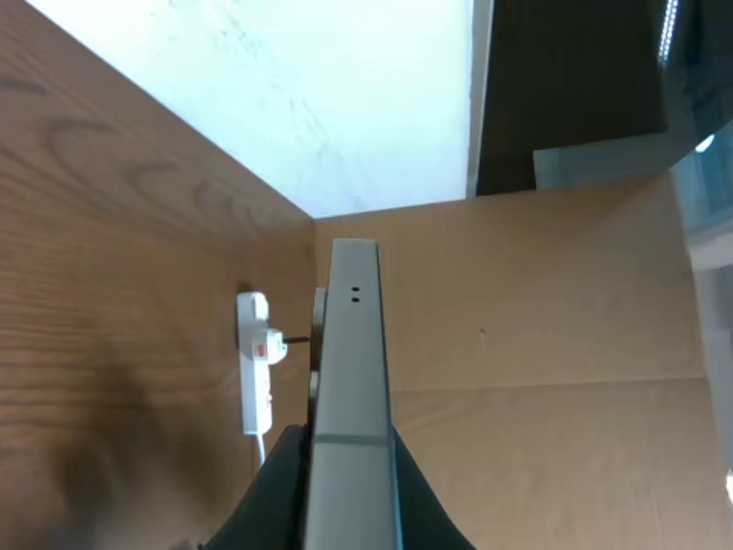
> Estimate the distance between the camera and the surface at (206, 274).
About 64.6 cm
> depth from camera for the surface at (576, 482)
About 97.7 cm
> distance from camera to the phone at (351, 336)?
About 9.3 cm
> Tell me by how much the surface at (408, 207) is farther from the camera than the surface at (223, 113).
About 52.3 cm
